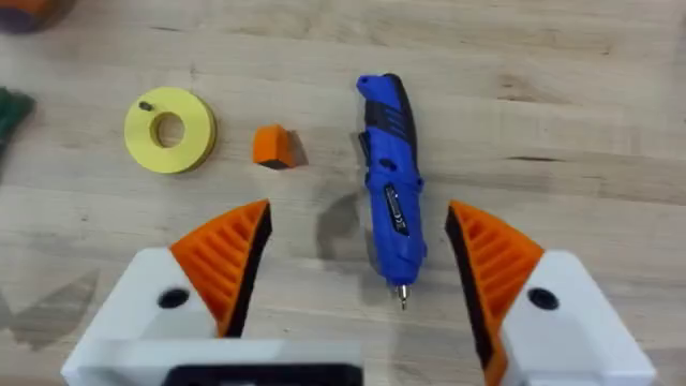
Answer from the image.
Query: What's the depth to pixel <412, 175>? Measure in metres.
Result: Around 0.374 metres.
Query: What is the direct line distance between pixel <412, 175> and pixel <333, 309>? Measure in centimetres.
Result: Around 16.2 centimetres.
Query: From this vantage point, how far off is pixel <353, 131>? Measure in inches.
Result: Around 16.3 inches.
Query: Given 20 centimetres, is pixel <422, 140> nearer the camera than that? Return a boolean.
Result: False
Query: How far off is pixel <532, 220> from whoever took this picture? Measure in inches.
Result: Around 16.0 inches.
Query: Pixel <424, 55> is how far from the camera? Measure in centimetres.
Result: Around 41.4 centimetres.
